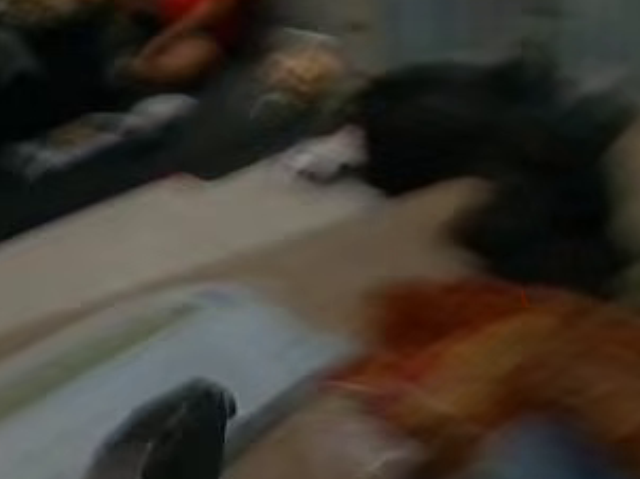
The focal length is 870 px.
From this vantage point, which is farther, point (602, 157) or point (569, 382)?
point (602, 157)

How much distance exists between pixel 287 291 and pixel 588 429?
0.662ft

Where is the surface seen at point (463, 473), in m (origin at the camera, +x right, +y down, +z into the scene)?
(0.045, 0.074, 0.267)

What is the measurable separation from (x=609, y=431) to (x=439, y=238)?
0.22 metres

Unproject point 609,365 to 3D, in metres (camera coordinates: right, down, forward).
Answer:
(0.090, 0.039, 0.261)

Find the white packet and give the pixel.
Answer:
(70, 446)

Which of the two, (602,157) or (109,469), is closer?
(109,469)

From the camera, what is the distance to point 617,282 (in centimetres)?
37.6

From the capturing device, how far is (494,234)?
389 mm

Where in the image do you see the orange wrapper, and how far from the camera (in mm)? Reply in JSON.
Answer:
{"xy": [556, 367], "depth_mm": 264}

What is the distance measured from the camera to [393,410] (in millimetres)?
290

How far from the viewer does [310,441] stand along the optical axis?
32.8cm

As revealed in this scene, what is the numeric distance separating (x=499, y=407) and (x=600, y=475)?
3.7 cm

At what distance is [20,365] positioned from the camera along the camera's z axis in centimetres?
37.4

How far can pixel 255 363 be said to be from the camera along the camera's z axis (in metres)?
0.36

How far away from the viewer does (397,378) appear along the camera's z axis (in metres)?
0.30

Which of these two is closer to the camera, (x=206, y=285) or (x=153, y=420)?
(x=153, y=420)

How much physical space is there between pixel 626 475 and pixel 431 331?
87mm

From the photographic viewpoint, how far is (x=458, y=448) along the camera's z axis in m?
0.27
